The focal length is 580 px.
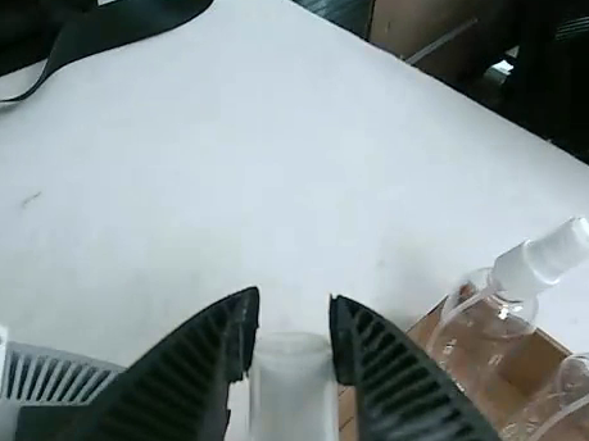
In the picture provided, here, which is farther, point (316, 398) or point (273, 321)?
point (273, 321)

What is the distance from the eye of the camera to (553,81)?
2.104ft

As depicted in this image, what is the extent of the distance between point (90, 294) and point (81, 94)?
0.251 m

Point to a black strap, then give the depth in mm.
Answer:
(78, 39), 596 mm

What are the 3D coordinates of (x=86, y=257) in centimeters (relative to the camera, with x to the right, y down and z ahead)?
(-15.2, 2.7, 42.9)

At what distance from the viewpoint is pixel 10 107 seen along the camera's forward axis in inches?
21.50

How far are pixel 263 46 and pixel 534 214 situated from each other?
358mm

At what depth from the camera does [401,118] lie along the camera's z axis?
60.3 cm

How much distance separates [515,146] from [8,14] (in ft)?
1.624

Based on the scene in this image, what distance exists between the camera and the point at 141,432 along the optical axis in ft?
0.301

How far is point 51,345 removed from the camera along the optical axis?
1.222 ft

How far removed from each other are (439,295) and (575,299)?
0.360ft

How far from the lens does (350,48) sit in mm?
698

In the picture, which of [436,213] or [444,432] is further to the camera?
[436,213]

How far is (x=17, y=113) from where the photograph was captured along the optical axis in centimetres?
54.1

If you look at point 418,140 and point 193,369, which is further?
point 418,140

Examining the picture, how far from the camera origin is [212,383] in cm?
10.5

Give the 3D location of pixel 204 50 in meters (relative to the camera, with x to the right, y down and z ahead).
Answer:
(-0.100, -0.189, 0.661)
